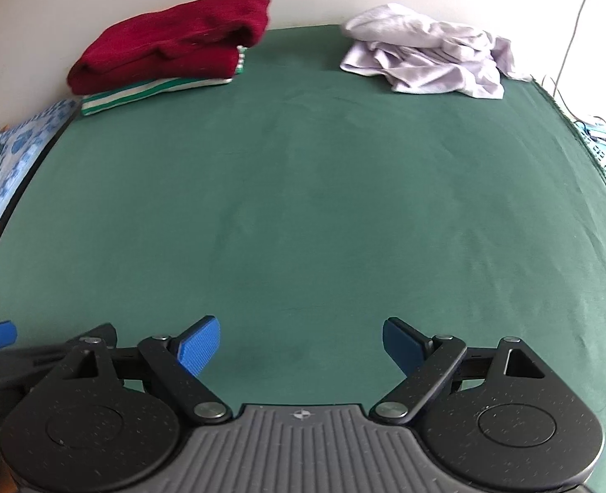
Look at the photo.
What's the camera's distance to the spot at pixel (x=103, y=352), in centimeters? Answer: 7.2
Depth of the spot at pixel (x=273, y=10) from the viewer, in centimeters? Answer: 42.8
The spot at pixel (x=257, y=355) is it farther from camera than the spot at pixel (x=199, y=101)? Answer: No
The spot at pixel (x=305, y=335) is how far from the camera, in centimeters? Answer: 16.9
